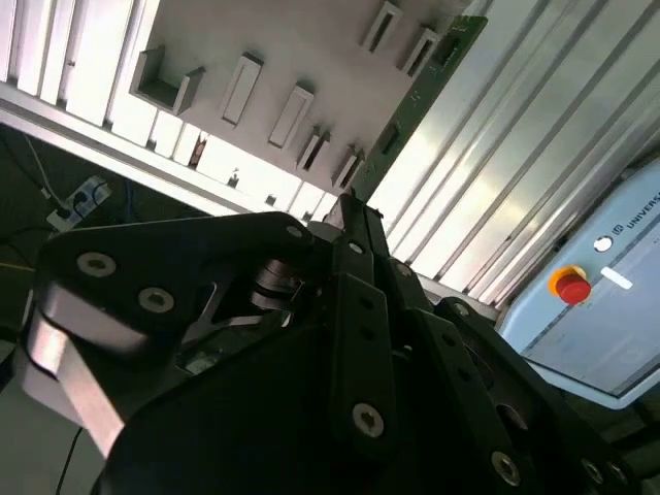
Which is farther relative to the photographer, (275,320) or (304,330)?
(275,320)

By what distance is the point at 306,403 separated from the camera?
0.07 meters

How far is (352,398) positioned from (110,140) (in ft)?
1.25

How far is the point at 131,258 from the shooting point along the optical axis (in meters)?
0.08

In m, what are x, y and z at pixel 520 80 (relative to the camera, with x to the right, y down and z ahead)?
(0.164, -0.140, 0.347)

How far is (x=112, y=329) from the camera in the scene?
2.65 inches

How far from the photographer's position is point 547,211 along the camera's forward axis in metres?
0.41

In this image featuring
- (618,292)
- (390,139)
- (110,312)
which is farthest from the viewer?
(618,292)

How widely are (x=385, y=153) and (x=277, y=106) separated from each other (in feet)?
0.69

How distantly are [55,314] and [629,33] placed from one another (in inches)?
16.98

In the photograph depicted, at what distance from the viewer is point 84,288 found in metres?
0.07

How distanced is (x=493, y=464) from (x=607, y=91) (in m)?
0.40

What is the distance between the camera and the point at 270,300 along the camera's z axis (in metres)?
0.11

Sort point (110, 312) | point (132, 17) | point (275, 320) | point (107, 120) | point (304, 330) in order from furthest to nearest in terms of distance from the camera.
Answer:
point (107, 120), point (132, 17), point (275, 320), point (304, 330), point (110, 312)

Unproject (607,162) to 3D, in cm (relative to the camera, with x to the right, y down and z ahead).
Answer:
(26.5, -7.8, 38.3)

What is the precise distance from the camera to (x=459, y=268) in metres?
0.44

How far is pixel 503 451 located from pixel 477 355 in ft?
0.14

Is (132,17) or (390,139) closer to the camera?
(390,139)

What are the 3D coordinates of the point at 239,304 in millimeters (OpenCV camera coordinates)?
(-24, 16, 109)

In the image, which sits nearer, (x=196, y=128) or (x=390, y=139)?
(x=390, y=139)

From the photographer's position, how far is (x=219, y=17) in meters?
0.31

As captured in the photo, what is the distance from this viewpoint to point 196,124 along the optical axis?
0.35 metres
